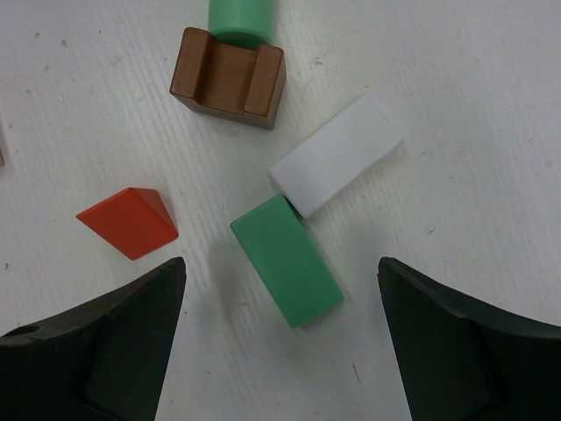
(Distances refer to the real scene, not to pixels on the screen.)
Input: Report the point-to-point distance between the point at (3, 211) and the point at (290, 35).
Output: 17.9 cm.
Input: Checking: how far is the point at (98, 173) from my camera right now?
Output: 18.1 cm.
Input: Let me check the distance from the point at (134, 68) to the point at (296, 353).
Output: 17.1 cm.
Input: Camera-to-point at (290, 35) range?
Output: 17.6 cm.
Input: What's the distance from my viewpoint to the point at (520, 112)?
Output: 17.1 cm.
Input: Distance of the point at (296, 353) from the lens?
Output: 17.7 cm.
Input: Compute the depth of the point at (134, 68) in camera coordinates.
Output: 17.9 cm.
